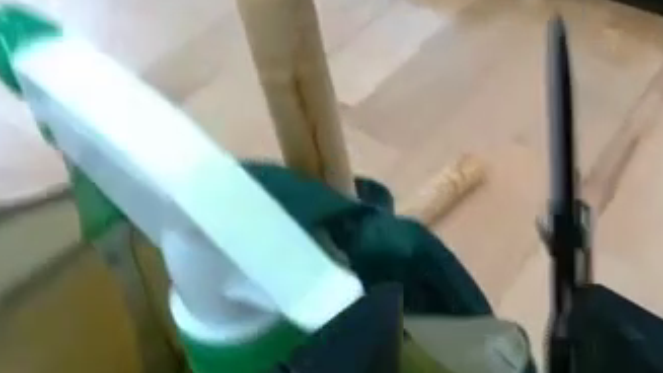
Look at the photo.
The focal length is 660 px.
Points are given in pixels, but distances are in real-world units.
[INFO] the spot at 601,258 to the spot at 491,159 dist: 8.5 cm
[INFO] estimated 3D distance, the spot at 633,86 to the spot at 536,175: 10.1 cm
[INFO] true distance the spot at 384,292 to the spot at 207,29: 40.6 cm
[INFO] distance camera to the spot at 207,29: 47.4 cm
